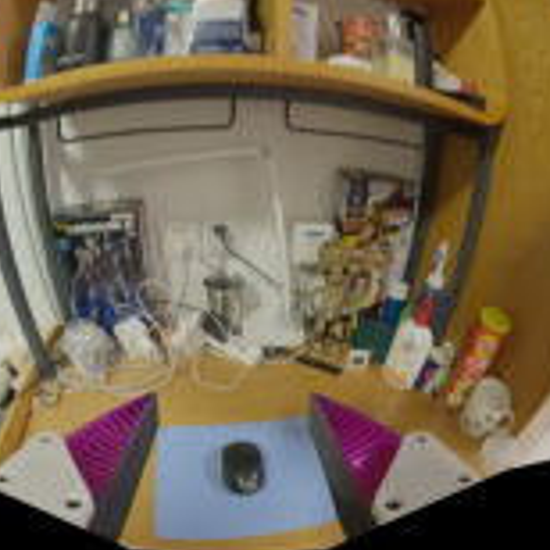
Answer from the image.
Operator: From this vantage point, how far off is point (480,319)? (in cm) Just the number.
Robot: 48
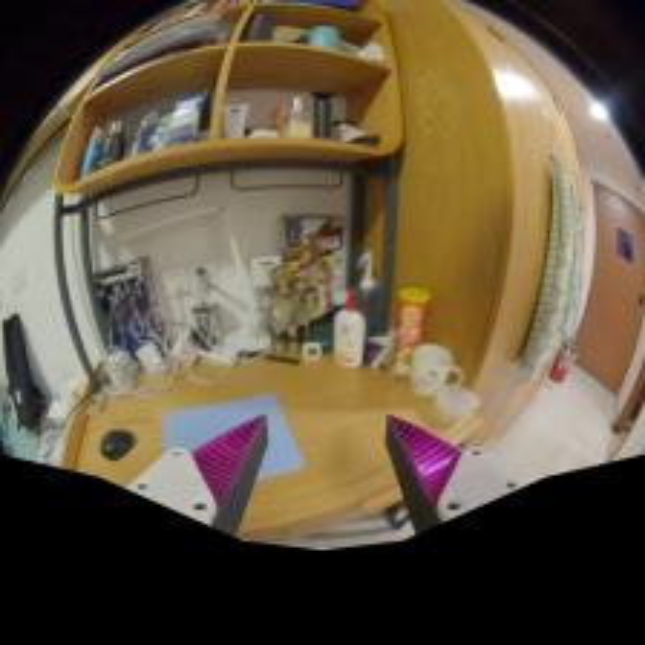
Operator: From this vantage point, how far off is point (436,260)? (in cm) Just the number.
Robot: 53
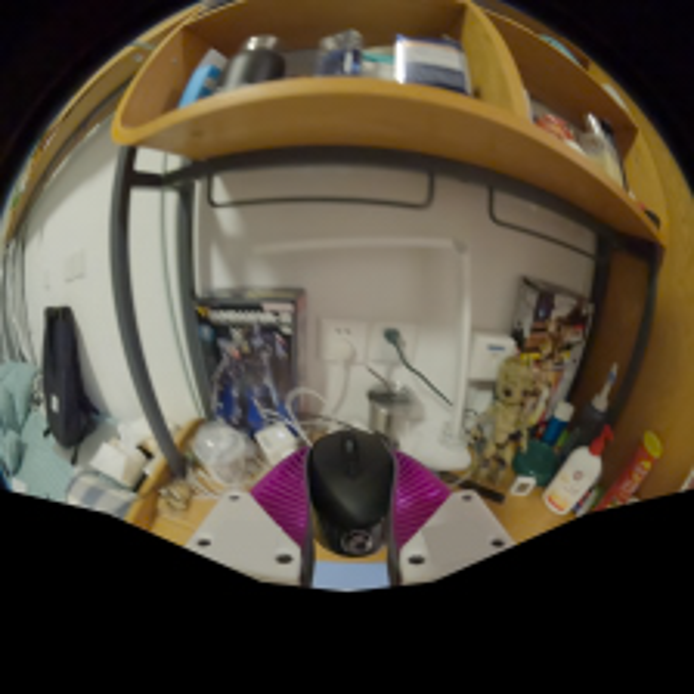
Operator: From this vantage point, how far off is point (230,206)? (in cm) Just the number.
Robot: 31
